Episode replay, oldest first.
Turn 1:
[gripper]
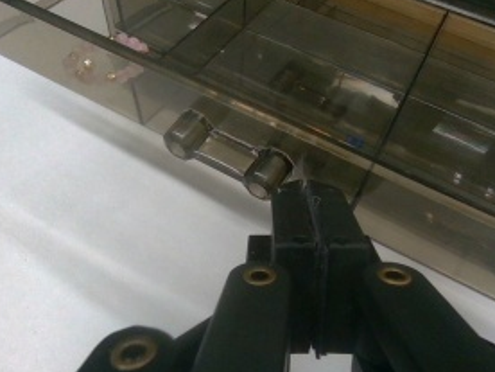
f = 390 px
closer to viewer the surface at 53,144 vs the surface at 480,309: the surface at 480,309
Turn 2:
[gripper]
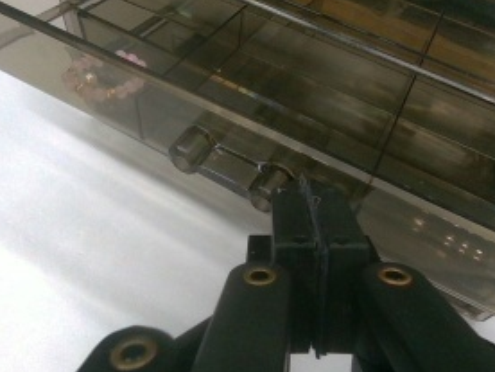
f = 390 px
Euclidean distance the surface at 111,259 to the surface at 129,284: 1.5 cm
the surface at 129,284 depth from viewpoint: 17.5 cm
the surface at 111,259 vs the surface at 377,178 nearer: the surface at 377,178
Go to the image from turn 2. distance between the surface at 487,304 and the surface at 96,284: 15.0 cm
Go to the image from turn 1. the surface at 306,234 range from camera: 8.0 cm
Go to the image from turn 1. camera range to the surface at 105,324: 15.7 cm
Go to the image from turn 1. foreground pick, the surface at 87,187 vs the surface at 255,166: the surface at 255,166
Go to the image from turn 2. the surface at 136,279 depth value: 17.7 cm
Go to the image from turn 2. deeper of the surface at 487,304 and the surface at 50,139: the surface at 50,139
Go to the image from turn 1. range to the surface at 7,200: 18.9 cm
